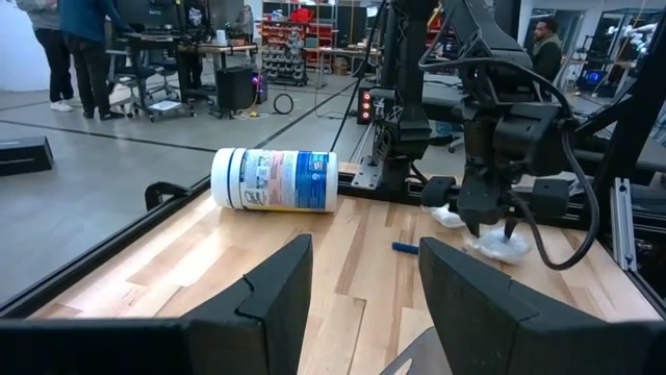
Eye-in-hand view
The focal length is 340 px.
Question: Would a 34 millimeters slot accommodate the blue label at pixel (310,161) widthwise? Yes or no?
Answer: no

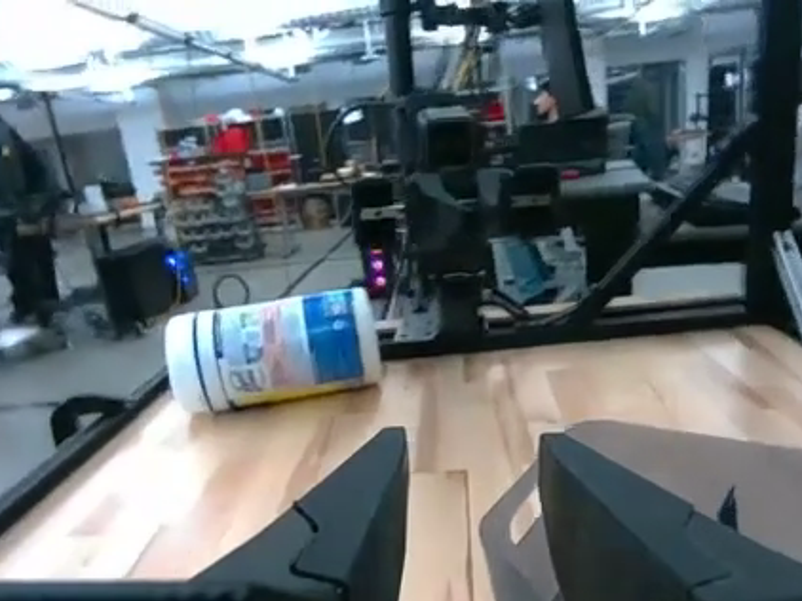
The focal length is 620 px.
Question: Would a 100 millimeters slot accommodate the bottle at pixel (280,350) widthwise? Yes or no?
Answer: yes

